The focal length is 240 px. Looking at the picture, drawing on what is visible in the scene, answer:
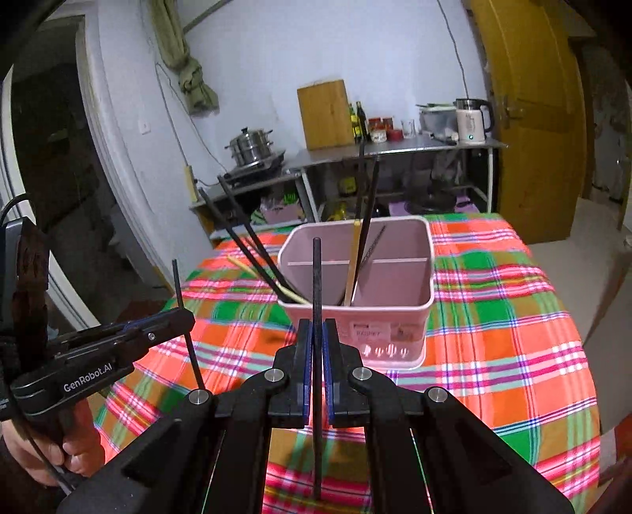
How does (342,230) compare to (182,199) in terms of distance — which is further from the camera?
(182,199)

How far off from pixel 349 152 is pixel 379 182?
0.35 meters

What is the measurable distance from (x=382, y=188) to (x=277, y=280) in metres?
1.39

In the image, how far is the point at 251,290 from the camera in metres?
0.43

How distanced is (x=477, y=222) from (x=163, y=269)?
152.7 cm

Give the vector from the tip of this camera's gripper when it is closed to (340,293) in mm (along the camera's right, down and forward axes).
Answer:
(26, -7, 124)

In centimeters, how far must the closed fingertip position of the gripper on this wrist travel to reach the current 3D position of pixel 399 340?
12.7

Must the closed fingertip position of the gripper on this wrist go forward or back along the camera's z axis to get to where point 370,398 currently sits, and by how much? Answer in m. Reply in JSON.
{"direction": "back", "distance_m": 0.062}

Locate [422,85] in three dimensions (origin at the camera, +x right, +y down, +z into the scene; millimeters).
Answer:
(669, -1119, 1092)

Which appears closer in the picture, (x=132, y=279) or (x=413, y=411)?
(x=413, y=411)

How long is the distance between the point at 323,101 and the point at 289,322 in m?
1.43

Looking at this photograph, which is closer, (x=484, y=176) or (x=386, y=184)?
(x=484, y=176)

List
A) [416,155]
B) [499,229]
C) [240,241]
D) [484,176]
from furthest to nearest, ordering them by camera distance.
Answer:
[416,155] → [484,176] → [499,229] → [240,241]

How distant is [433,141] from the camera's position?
1052 mm

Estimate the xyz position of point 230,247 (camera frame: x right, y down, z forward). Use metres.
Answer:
(-0.228, -0.049, 0.631)

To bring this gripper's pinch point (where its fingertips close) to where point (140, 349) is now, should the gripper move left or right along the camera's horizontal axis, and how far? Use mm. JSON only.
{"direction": "left", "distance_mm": 102}

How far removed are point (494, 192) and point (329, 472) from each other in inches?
61.46

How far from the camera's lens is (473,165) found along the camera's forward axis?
47.37 inches

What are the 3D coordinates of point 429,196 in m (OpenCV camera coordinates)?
(0.656, -0.390, 1.234)

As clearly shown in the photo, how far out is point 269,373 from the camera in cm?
7.8

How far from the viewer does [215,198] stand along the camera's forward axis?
1295 millimetres

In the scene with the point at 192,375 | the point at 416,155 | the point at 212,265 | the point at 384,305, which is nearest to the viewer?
the point at 384,305

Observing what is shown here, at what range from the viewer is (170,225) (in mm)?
1212

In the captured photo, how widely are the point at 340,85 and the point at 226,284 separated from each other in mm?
1364

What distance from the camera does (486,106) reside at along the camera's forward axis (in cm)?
76.3

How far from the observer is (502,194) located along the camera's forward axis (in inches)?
41.54

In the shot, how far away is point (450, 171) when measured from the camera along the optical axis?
1.27 meters
